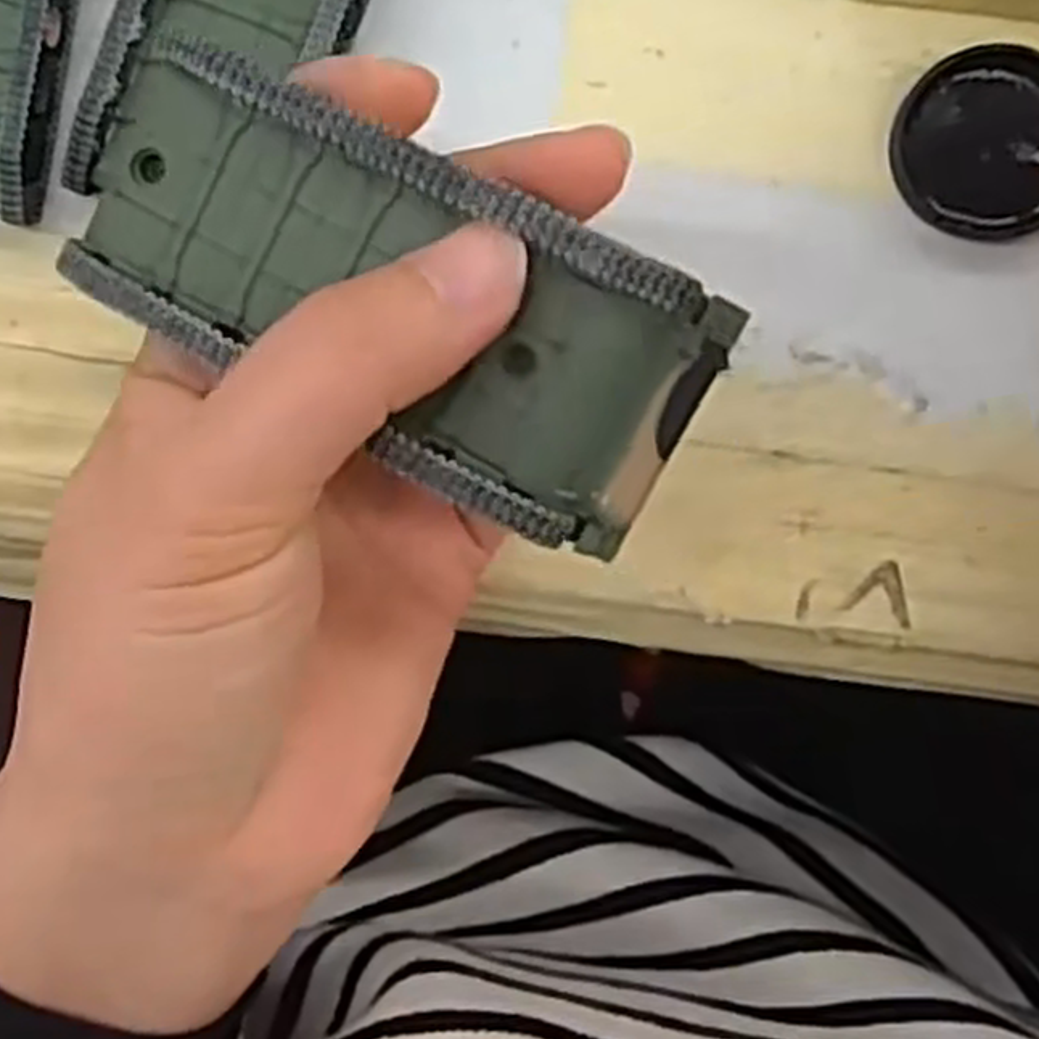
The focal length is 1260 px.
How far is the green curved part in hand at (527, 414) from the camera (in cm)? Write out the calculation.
Opposite edges: (108, 142), (680, 445)
Physical span ≈ 9.7 cm
Span in pixels = √((680 − 108)² + (445 − 142)²) = 647 px
Depth = focal length × physical span ÷ span in pixels = 1260 × 9.7 ÷ 647 = 18.9 cm
